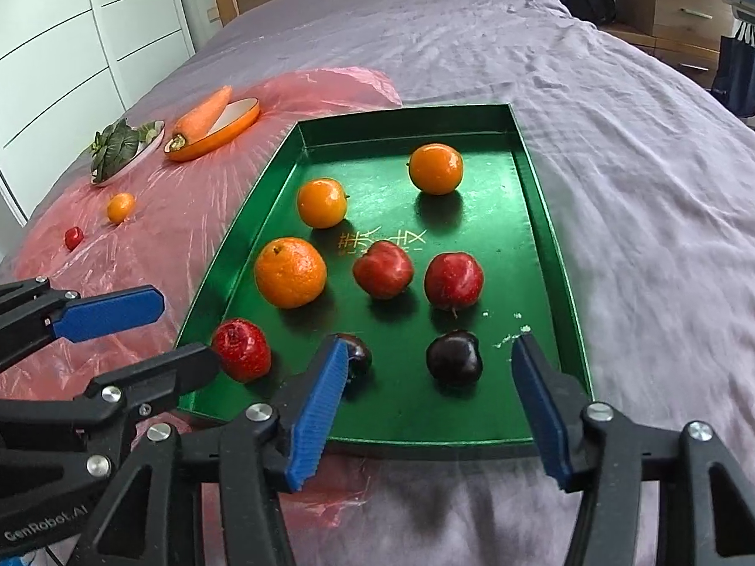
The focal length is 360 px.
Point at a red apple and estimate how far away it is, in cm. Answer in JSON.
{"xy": [382, 271], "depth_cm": 19.8}
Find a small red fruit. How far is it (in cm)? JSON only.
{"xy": [242, 348], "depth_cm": 16.8}
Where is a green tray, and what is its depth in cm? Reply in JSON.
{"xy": [398, 414], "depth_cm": 16.5}
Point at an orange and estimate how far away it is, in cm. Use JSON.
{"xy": [288, 269], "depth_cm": 19.6}
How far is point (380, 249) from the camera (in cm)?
20.4
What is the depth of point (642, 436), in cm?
6.8
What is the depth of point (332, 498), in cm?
12.3
